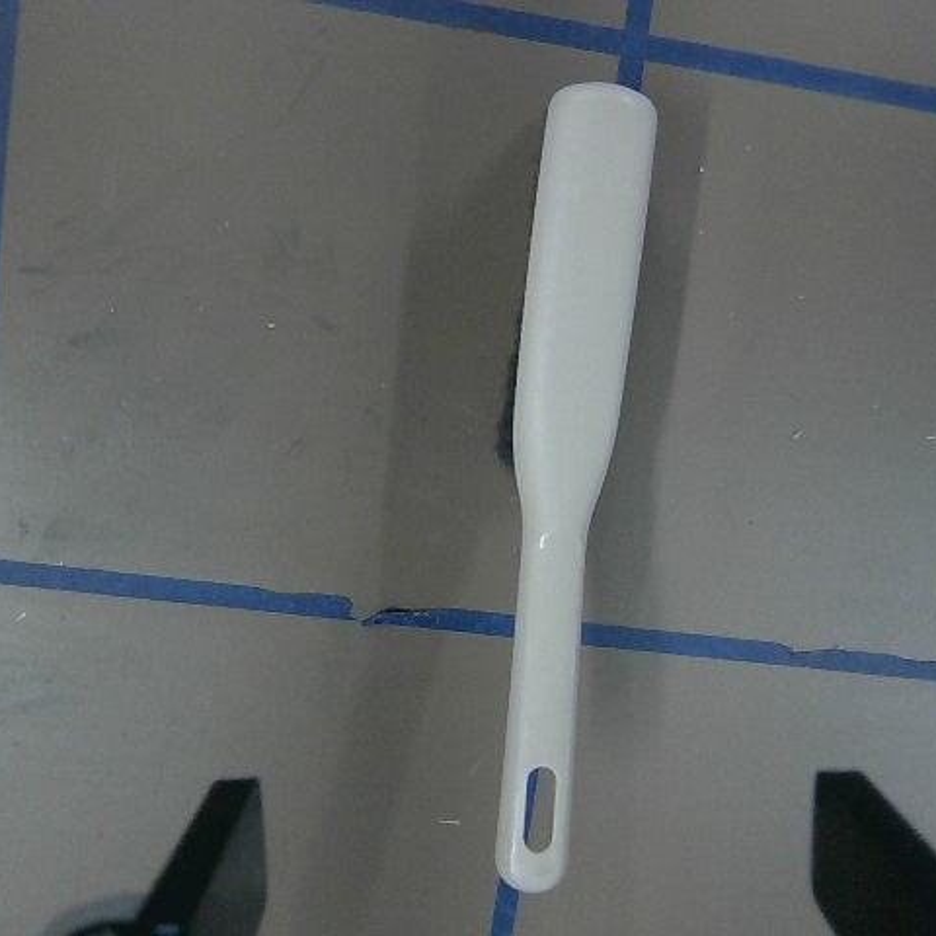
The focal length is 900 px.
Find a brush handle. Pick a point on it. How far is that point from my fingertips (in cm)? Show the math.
Where the fingertips would meet: at (534, 800), depth ≈ 16.0 cm
Brush handle: at (603, 125), depth ≈ 30.6 cm
Forward = object depth - fingertip depth = 30.6 - 16.0 = 14.6 cm
Right of the fingertips ≈ 3.3 cm
Down from the fingertips ≈ -17.4 cm
Distance = sqrt(forward^2 + right^2 + down^2) = sqrt(14.6^2 + 3.3^2 + (-17.4)^2) = 23.0 cm
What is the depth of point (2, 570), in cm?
35.9
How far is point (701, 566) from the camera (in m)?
0.385
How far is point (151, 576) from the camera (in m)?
0.365
